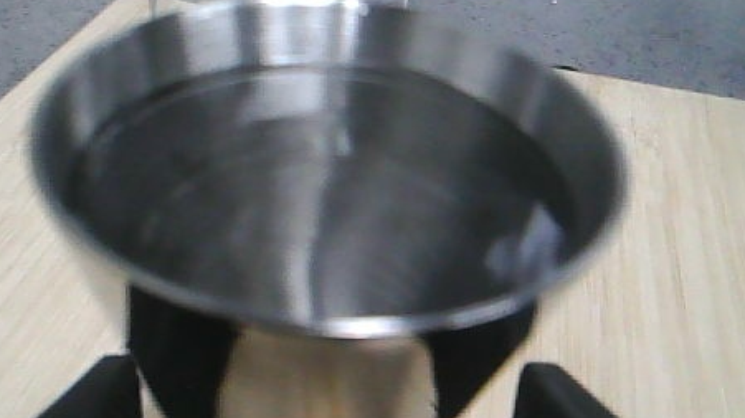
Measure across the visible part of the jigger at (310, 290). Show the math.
Actual span ≈ 4.4 cm
Edge pixels: (140, 366), (619, 155)
Span in the image = √((619 − 140)² + (366 − 155)²) = 523 px
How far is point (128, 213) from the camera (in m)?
0.075
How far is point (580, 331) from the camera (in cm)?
21.1
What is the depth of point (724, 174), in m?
0.274
